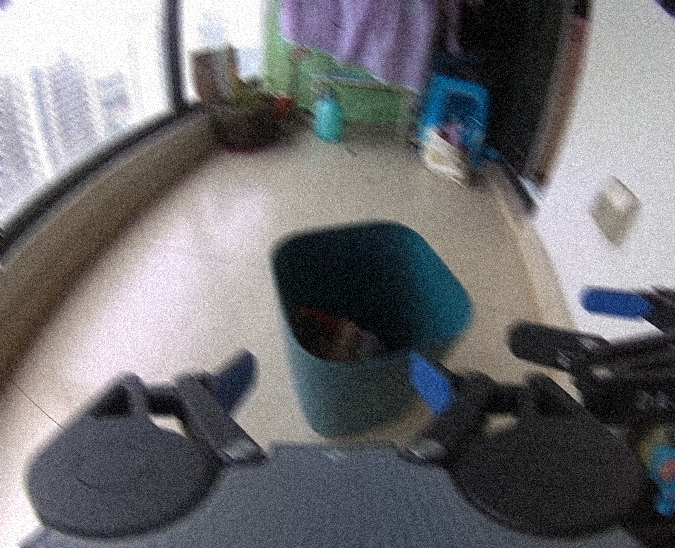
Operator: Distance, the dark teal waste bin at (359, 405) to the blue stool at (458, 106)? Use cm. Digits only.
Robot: 146.2
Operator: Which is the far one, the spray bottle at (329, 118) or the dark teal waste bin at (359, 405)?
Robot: spray bottle
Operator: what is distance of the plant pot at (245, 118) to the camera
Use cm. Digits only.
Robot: 124.7
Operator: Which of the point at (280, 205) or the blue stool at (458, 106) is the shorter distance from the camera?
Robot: point at (280, 205)
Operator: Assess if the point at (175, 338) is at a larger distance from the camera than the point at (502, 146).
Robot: No.
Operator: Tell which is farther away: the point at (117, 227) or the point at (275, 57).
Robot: point at (275, 57)
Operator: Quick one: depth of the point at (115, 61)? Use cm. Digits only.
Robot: 68.8
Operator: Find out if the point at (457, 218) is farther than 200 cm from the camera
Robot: No.
